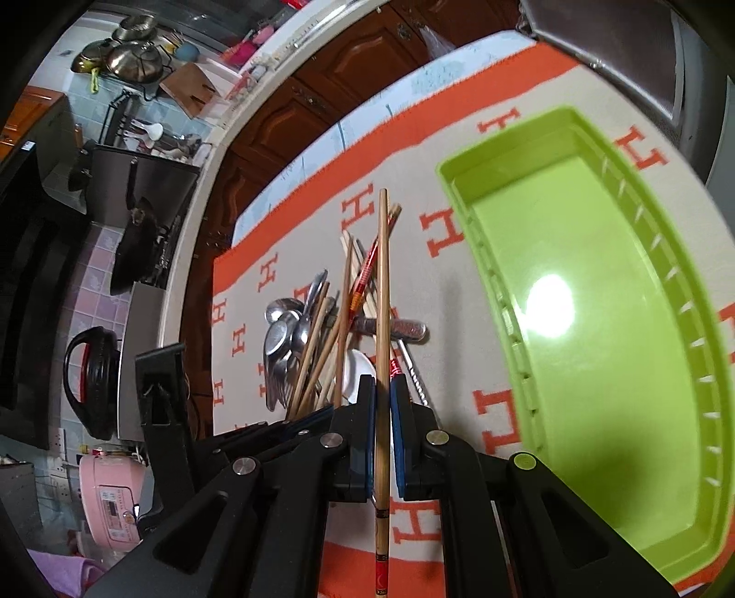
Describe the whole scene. A black gripper holds a wooden chopstick upright over a table in a kitchen. The table is covered by a beige cloth with an orange border and letter H prints, and on it are a pile of chopsticks and spoons and an empty green tray. Wooden cabinets, a counter, pans and a pink appliance are visible in the background.
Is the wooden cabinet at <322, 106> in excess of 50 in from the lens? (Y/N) N.
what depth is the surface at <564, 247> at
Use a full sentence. The surface at <564, 247> sits 5.5 in from the camera.
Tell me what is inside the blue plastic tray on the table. The tray is green, and it's empty.
